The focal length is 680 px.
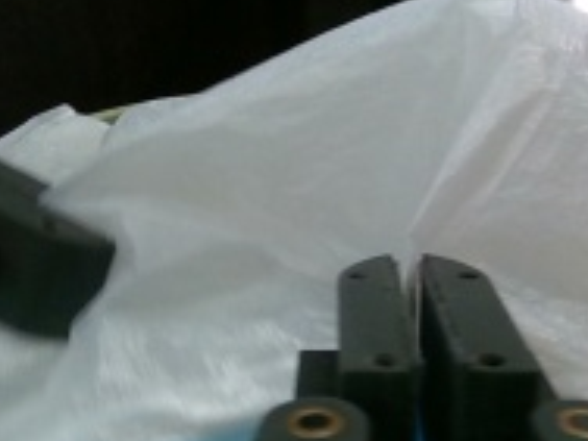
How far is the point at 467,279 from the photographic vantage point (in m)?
0.097

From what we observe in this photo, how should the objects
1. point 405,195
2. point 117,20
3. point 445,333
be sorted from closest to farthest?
point 445,333, point 405,195, point 117,20

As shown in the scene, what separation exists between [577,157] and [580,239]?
0.64 inches

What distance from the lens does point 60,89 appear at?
50.14 inches

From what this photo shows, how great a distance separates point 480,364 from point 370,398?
13mm

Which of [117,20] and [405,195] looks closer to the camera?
[405,195]

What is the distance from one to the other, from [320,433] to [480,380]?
1.9 cm

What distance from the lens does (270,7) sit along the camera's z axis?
1517 millimetres

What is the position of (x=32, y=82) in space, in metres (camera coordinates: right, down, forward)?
(-0.450, -0.236, 1.240)

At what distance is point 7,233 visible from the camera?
147 millimetres

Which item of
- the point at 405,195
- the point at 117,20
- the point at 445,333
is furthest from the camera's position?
the point at 117,20

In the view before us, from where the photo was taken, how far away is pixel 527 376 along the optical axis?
0.072 metres

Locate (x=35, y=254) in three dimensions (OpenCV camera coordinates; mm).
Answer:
(-53, 7, 143)

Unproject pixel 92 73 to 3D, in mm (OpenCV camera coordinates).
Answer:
(-365, -266, 1301)

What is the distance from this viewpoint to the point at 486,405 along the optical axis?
7.2 cm

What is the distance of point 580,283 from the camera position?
12.1 centimetres

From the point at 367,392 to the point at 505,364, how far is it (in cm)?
1.6

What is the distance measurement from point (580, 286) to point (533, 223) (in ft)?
0.048

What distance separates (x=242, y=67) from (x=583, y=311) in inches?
57.17

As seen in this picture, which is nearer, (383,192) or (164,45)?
(383,192)

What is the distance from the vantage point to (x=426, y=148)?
13.2cm

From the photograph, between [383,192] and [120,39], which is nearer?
[383,192]

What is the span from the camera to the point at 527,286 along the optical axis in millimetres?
121
